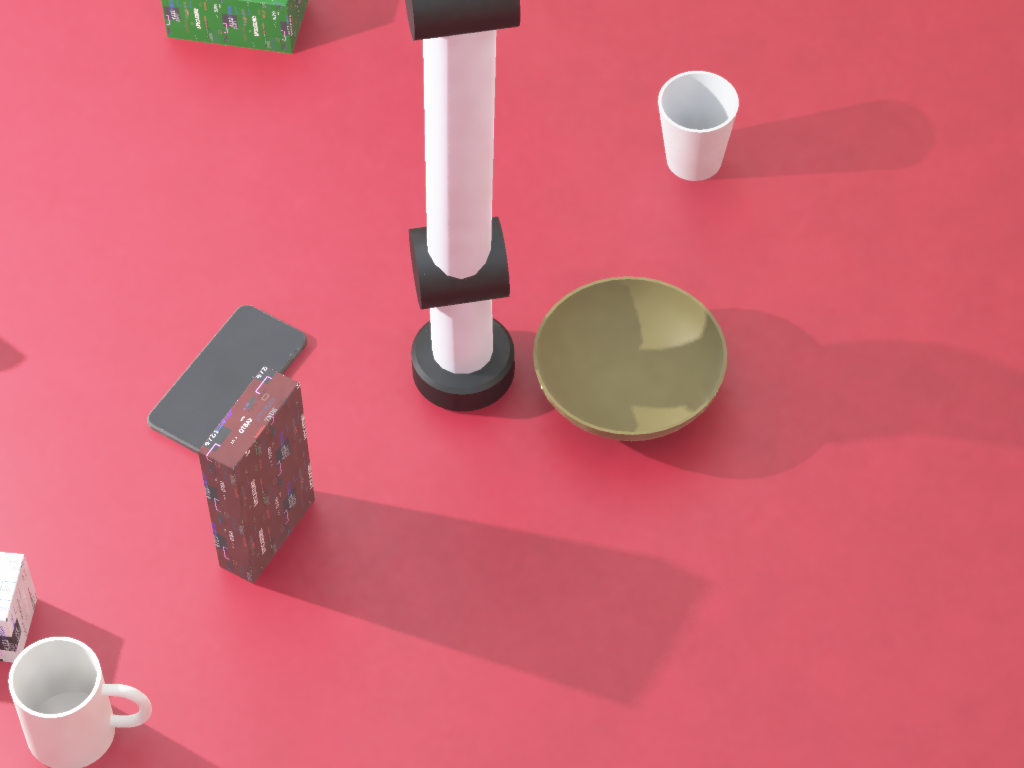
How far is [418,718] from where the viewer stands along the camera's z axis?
7.514 ft

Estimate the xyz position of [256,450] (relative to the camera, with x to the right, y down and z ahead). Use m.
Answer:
(-0.208, 0.054, 2.242)

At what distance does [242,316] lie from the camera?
251.8 centimetres

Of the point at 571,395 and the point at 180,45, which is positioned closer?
the point at 571,395

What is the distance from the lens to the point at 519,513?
2404mm

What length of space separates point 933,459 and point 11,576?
0.805 metres

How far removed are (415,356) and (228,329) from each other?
18.1 cm

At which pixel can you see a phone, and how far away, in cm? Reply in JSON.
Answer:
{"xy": [224, 375], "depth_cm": 248.0}

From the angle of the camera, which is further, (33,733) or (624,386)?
(624,386)

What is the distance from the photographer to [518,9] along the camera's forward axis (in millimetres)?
1956

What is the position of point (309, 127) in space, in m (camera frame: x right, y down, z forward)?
(-0.195, -0.247, 2.656)

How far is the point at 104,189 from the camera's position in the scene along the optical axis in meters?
2.615

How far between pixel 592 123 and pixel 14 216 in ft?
1.827

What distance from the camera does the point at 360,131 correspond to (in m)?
2.652

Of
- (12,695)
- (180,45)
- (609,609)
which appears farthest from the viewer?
(180,45)

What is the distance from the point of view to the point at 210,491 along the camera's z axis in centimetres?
227.1

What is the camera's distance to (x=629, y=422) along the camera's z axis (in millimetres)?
2451

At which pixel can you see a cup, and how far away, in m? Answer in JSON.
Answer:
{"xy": [696, 122], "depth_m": 2.624}

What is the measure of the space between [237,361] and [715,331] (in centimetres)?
43.1
